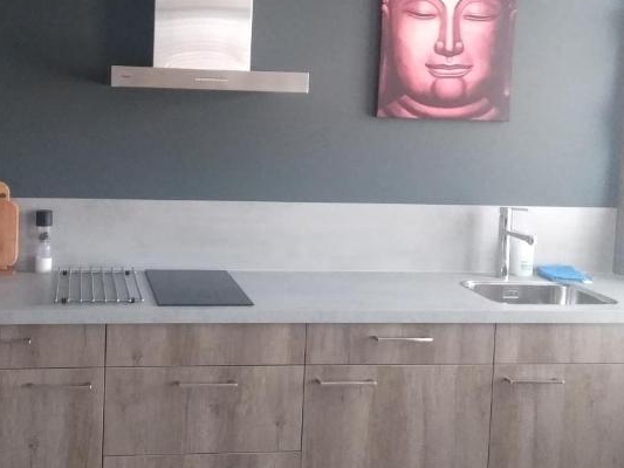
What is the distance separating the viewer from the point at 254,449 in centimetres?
279

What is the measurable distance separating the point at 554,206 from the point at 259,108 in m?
1.22

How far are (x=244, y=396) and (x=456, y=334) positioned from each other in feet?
2.29

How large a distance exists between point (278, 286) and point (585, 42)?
5.08 feet

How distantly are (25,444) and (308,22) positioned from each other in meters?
1.76

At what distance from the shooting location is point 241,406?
2.76m

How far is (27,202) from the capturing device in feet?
10.1

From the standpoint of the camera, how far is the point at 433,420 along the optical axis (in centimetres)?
293

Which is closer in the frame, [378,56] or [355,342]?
[355,342]

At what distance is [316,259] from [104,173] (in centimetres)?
85

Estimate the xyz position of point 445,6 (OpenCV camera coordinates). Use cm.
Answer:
(49, -84, 333)

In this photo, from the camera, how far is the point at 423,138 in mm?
3427

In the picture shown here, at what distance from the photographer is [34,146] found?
307cm

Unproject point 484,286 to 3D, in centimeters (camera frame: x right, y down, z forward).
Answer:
(62, 19, 336)

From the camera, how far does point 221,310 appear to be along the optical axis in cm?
269

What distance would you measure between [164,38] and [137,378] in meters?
1.10

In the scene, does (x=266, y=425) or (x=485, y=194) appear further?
(x=485, y=194)

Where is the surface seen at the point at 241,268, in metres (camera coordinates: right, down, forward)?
(-0.26, 0.13, 3.31)

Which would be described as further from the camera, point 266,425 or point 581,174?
point 581,174

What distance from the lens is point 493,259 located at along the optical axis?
11.6ft

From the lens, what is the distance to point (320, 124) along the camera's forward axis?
10.9 ft
